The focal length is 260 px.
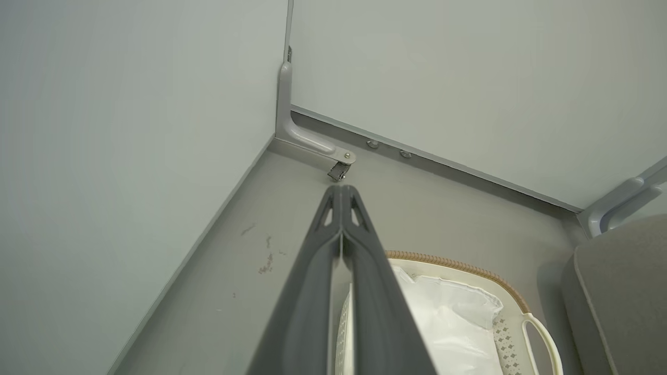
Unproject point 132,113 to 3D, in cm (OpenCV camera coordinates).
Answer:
(-16.6, -5.4, 20.2)

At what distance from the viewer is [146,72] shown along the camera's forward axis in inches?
7.91

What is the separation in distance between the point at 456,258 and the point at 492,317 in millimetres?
181

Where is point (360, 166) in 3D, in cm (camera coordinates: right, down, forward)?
(7.5, -3.6, 72.3)

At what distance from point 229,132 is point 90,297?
0.251m

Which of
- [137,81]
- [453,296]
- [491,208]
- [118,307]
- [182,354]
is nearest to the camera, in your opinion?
[137,81]

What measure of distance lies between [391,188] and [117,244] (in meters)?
0.589

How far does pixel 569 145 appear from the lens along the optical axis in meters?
0.598

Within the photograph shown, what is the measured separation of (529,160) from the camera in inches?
25.67

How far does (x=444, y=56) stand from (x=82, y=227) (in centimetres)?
62.5

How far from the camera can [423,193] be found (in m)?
0.712

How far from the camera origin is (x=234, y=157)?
43.3 cm

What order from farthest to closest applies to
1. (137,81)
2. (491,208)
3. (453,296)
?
(491,208) > (453,296) > (137,81)

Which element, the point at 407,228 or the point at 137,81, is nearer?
the point at 137,81

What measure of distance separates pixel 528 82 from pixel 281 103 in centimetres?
52.8

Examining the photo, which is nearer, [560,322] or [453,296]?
[453,296]

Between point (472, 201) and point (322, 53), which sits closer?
point (322, 53)

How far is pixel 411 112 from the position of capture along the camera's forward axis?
0.636 m

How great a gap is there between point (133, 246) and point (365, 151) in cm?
61.7

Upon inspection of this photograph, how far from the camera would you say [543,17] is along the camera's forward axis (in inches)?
17.49

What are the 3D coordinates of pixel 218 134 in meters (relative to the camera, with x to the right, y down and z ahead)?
(-0.162, -0.063, 0.351)

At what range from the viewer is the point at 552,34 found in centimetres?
45.8

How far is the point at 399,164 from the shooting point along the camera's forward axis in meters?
0.770
